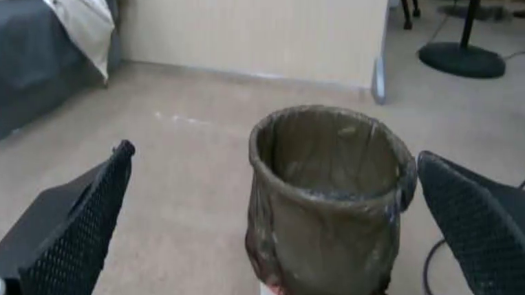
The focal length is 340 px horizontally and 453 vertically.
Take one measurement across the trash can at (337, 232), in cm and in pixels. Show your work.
Physical size ≈ 23.5 cm
Opposite edges: (247, 228), (399, 235)
Apparent size = √((399 - 247)² + (235 - 228)²) = 152 px
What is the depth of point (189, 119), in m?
1.227
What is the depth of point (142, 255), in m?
0.724
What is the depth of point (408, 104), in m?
1.387
